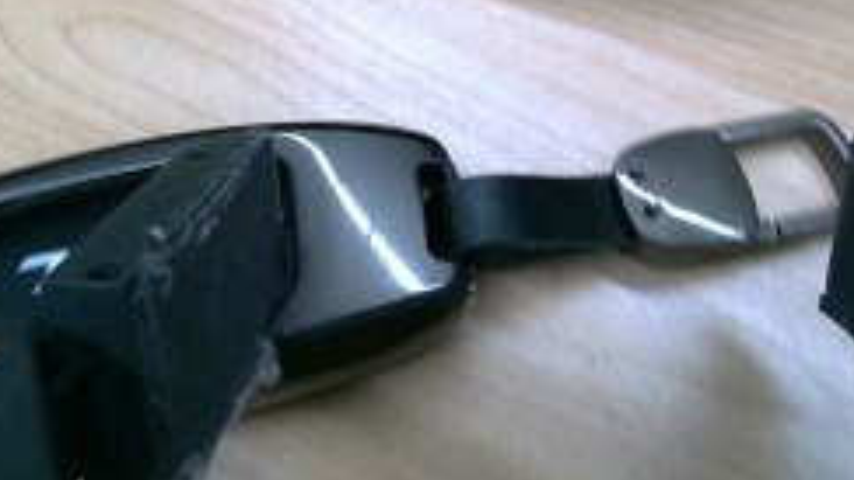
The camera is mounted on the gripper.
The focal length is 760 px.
Calculate the distance from the short black strap @ (505, 218) to the metal clasp @ (687, 194). (Unit: centimetres)
approx. 3.1 cm
how wide the short black strap @ (505, 218) is? (Unit: centimetres)
approx. 1.2 cm
The short black strap @ (505, 218): how long? (Unit: centimetres)
approx. 3.1 cm
